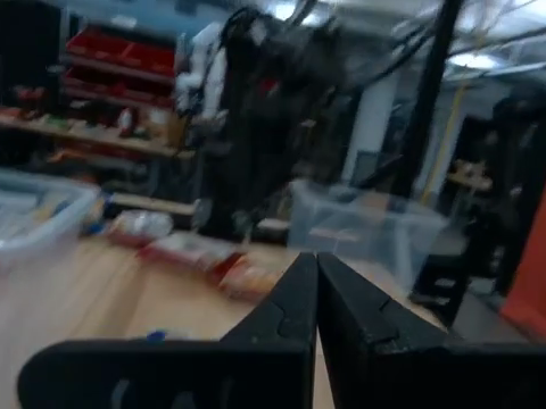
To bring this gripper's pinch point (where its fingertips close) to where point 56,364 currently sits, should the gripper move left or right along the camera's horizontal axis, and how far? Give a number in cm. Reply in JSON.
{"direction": "left", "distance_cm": 3.4}

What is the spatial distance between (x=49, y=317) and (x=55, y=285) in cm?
7.3

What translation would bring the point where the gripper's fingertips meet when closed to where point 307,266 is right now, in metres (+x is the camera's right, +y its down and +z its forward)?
(-0.005, -0.004, -0.016)

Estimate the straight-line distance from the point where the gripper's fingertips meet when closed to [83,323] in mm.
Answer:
391

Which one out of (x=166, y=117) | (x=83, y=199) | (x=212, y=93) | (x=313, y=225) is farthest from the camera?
(x=166, y=117)

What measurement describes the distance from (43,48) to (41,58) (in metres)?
0.101

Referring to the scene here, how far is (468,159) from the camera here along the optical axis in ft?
17.296

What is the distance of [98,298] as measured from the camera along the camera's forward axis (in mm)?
464

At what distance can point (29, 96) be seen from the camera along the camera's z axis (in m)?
2.703

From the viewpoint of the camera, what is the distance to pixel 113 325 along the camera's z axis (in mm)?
416

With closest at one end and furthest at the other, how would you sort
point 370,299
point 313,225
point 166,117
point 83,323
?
point 370,299 < point 83,323 < point 313,225 < point 166,117

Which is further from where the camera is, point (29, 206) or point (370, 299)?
point (29, 206)

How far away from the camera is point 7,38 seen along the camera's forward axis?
3.623 metres

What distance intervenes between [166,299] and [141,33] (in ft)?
12.577

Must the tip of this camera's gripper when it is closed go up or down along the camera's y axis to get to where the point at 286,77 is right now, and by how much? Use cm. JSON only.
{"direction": "up", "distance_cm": 18.6}

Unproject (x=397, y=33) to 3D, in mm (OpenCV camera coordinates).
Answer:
(1594, -2187, 4650)

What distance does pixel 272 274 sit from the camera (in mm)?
541

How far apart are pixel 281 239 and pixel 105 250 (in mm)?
347

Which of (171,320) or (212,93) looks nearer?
(171,320)

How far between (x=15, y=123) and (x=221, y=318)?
2.760 metres

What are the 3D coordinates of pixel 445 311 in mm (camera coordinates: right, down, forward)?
(404, 252, 844)

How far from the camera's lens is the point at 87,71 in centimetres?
365.4

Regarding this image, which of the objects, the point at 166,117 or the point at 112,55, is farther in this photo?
the point at 112,55

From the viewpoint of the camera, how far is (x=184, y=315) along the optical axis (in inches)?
18.26

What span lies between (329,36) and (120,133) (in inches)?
108.51

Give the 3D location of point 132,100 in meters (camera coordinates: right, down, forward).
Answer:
(-1.385, -1.027, 3.686)

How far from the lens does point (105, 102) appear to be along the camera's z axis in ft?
9.976
